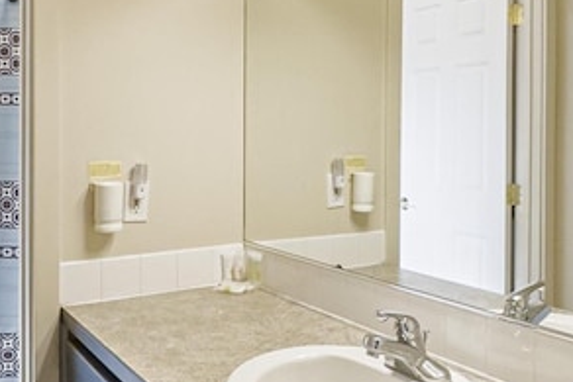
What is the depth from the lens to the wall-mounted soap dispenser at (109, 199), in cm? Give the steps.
Opposite edges: (107, 162), (107, 235)
Real span across the view ≈ 19.2 cm
Span in pixels = 235 - 162 = 73 px
Focal length ≈ 710 px
Distance from the camera = focal length · real span / span in pixels = 710 · 19.2 / 73 = 186.7 cm
